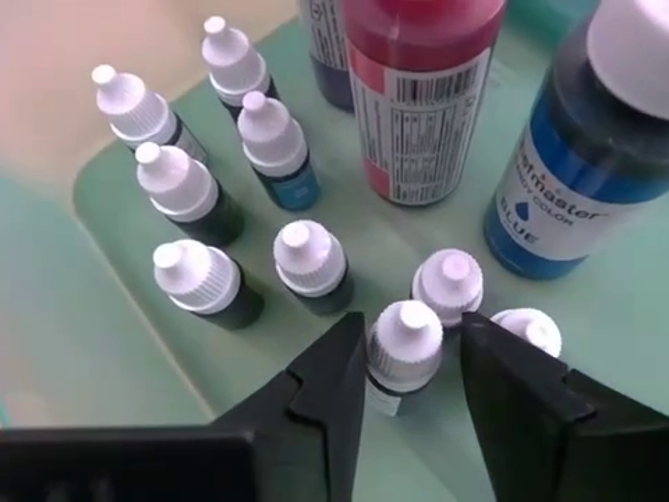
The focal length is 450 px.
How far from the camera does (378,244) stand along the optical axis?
0.157 m

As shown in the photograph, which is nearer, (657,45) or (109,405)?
(657,45)

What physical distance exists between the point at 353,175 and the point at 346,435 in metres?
0.110

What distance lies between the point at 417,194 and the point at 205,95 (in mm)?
97

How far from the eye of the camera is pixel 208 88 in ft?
0.612

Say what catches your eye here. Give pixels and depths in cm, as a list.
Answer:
- small white-capped bottle [403, 339]: 9.4 cm
- larger red bottle [417, 84]: 9.9 cm

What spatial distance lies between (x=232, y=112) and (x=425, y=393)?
0.365ft

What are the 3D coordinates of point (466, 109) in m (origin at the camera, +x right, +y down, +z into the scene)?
(0.034, -0.036, 0.113)

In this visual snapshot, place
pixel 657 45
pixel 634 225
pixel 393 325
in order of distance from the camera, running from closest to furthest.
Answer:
pixel 657 45, pixel 393 325, pixel 634 225

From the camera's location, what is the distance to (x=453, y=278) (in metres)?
0.100

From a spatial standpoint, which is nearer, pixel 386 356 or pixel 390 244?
pixel 386 356

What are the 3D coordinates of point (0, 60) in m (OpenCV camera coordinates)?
(-0.142, -0.081, 0.205)

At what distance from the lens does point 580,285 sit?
142 mm

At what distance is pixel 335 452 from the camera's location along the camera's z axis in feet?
0.213

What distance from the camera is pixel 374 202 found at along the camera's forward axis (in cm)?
16.2

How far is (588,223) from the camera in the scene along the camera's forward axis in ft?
0.331

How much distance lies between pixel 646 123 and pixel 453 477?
0.107 metres

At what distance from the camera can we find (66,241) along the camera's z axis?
170mm
